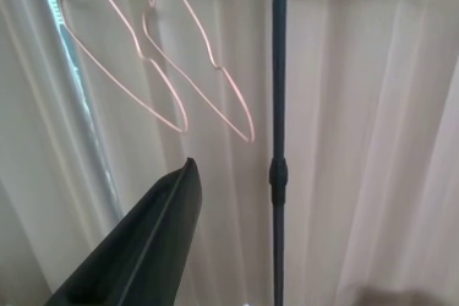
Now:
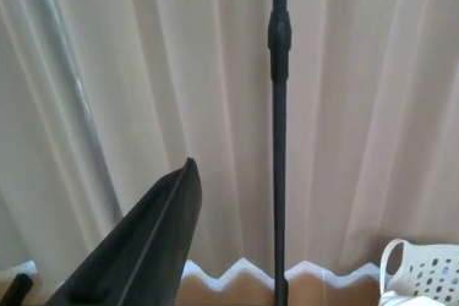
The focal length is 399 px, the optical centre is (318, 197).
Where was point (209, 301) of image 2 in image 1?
out of view
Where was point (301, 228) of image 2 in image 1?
[298, 282]
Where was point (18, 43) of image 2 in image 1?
[58, 146]
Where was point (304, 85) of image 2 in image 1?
[300, 175]
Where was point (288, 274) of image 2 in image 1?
out of view
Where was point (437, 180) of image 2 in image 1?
[416, 248]
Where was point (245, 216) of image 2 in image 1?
[248, 273]
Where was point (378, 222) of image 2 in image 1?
[366, 277]
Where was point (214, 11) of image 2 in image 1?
[224, 123]
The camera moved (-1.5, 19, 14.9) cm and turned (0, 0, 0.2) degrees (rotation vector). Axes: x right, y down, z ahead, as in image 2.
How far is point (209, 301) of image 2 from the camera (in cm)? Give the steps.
Same point in image 1: out of view, so can't triangulate
Depth ~ 116.9 cm
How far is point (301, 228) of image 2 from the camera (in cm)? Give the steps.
Same point in image 1: (298, 282)
Lens distortion: small
With the camera's turn undone = (298, 282) rotated by (0, 0, -0.2) degrees = (298, 282)
Shift in y = 282 - 228 = 54 px
Pixels from centre = 282 - 197 = 85 px
Depth = (focal length * move down - pixels from centre * move ahead) / shift = (399 * 19 - 85 * 14.9) / 54 = (7581 - 1266.5) / 54 = 6314.5 / 54 = 116.9 cm
